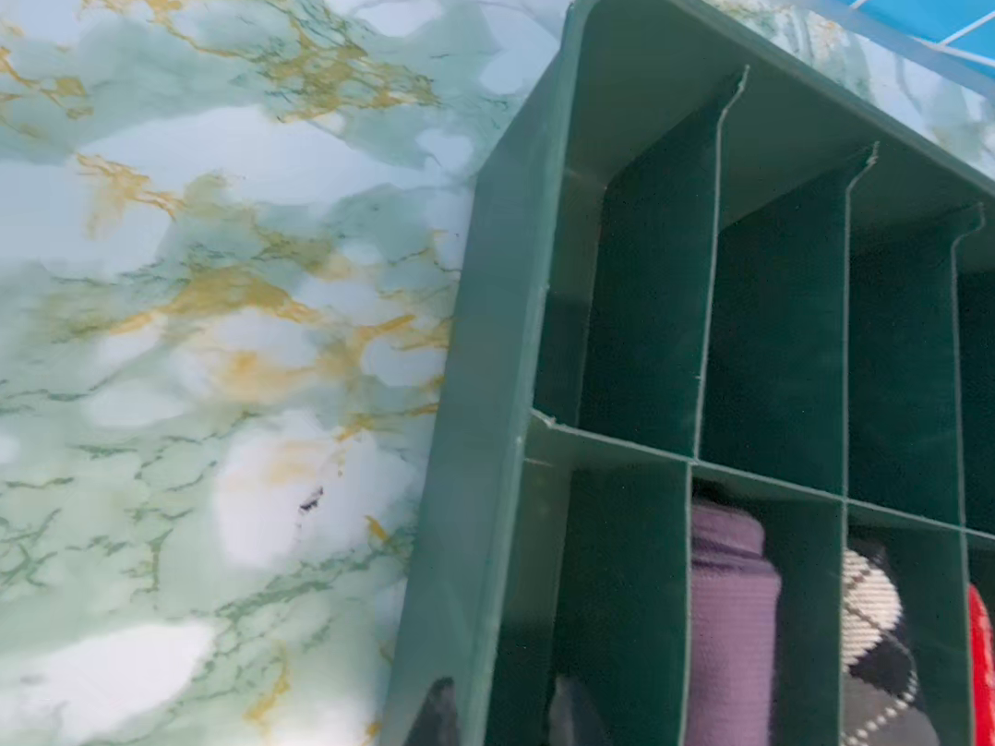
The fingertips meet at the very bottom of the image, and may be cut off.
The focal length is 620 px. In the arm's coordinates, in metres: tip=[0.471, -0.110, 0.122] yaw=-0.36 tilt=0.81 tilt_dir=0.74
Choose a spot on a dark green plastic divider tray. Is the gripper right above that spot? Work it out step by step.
Dark green plastic divider tray: at (761, 301)
Where the gripper would land: (342, 613)
Gap right in the image ≈ 0.143 m
Gap up in the image ≈ 0.101 m
Image right, in the arm's axes = (cos(yaw), sin(yaw)) = (cos(-0.36), sin(-0.36)) = (0.936, -0.352)
Image up, in the arm's axes = (-sin(yaw), cos(yaw)) = (0.352, 0.936)
Move = gap right × image right + gap up × image up = 0.143 × (0.936, -0.352) + 0.101 × (0.352, 0.936) = (0.169, 0.044) m
Target = tip + move = (0.471, -0.110) + (0.169, 0.044) = (0.640, -0.066) m
Distance to move = √(0.169² + 0.044²) = 0.175 m
Lined up (within 0.02 m)? 0.175 ≥ 0.02, so no
